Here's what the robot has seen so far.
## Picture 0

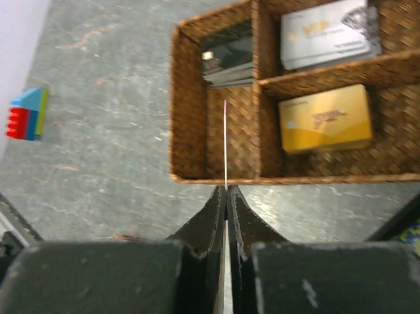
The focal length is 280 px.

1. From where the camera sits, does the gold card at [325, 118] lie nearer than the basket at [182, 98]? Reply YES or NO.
YES
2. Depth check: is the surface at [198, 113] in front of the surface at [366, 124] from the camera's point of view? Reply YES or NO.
NO
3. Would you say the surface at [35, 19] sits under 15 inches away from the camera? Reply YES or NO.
NO
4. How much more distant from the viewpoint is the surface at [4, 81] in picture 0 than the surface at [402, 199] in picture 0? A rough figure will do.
My estimate is 18 inches.
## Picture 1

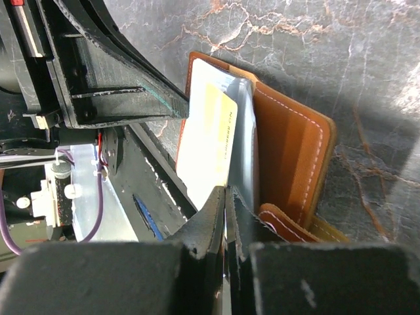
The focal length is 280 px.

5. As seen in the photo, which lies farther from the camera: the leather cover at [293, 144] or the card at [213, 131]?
The card lies farther out.
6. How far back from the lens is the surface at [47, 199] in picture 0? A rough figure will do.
I'd say 23 inches.
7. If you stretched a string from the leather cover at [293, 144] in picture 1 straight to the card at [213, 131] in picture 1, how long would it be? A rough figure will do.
About 2 inches.
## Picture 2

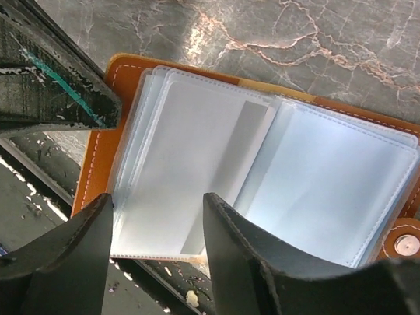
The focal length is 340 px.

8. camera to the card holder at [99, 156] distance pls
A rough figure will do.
I'd estimate 5 inches.
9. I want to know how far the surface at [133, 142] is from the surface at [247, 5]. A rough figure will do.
They're about 3 inches apart.
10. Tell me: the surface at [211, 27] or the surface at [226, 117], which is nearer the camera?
The nearer one is the surface at [226, 117].
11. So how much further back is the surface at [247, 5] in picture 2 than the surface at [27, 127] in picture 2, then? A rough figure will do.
Something like 2 inches.
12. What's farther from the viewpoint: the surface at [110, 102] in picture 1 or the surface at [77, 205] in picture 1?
The surface at [77, 205] in picture 1 is further away.
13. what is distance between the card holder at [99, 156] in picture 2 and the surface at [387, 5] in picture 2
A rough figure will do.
roughly 5 inches
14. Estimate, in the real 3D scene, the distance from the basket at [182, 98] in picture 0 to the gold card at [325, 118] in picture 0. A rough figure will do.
I get 7 inches.
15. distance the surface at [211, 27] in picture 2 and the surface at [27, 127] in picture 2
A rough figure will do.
I'd say 4 inches.
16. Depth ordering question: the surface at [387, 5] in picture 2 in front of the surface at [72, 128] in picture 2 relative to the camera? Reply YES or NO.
NO
